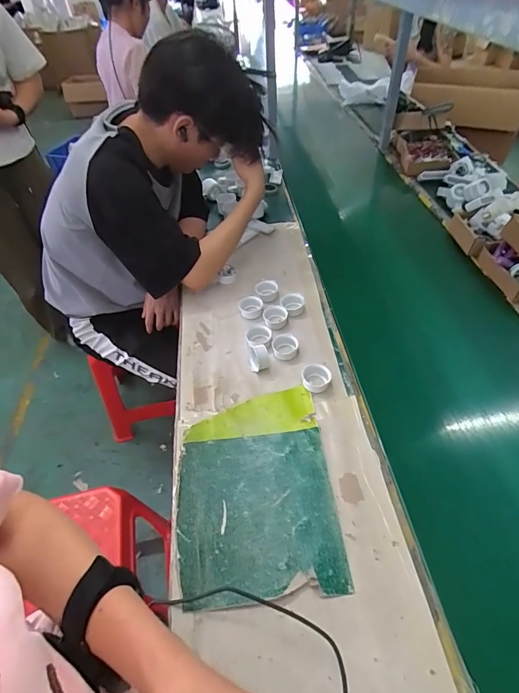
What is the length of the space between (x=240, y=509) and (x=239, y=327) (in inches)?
15.66

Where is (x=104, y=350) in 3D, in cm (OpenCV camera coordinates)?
(-43.5, 1.2, 107.6)

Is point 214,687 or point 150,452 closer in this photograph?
point 214,687

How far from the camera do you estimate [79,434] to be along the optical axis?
149.2cm

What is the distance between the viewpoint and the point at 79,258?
0.930 metres

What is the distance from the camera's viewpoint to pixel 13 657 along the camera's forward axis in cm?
17.4

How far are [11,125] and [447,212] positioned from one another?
137.0 centimetres

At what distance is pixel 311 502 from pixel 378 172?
1367 millimetres

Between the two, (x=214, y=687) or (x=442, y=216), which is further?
(x=442, y=216)

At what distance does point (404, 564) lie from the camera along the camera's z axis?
0.525m

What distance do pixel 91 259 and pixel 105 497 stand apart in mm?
557

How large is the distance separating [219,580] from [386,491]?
27.7cm

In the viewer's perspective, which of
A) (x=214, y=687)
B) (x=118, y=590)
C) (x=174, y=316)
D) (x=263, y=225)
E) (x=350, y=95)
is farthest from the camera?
(x=350, y=95)

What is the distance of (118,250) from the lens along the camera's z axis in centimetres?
87.9

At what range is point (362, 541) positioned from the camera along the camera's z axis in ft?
1.801

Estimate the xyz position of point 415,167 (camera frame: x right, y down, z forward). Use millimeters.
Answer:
(521, -598, 1283)

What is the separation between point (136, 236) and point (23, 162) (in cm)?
75.3

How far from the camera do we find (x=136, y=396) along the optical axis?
1.625m

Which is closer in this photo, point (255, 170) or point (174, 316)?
point (255, 170)

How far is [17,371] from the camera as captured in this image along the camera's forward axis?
1.800m

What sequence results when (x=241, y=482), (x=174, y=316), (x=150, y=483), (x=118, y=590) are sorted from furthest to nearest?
(x=150, y=483), (x=174, y=316), (x=241, y=482), (x=118, y=590)

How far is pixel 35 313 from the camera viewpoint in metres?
1.701

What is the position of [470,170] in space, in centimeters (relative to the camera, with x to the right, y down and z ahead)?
(64.8, -54.1, 118.0)
